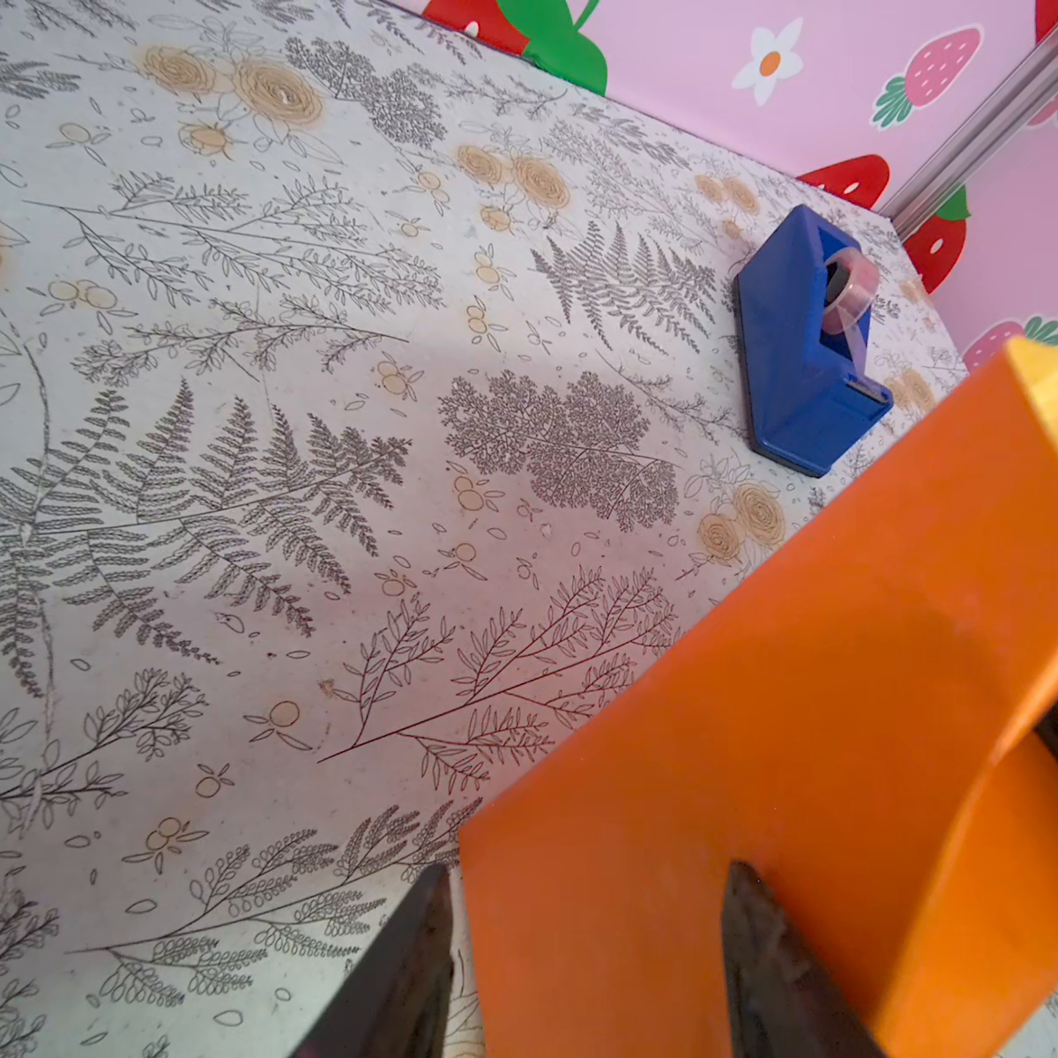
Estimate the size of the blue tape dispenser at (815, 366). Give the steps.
True size ≈ 16.5 cm
Opposite edges: (797, 206), (827, 472)
Apparent size = sqrt((827 - 797)^2 + (472 - 206)^2) = 268 px
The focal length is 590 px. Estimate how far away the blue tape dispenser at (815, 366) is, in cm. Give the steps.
Depth = focal length * true size / apparent size = 590 * 16.5 / 268 = 36.3 cm
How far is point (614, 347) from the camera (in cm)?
34.9
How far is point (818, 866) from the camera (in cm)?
8.1
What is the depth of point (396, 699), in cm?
21.5
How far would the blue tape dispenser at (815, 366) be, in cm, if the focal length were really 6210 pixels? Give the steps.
Depth = focal length * true size / apparent size = 6210 * 16.5 / 268 = 382.3 cm
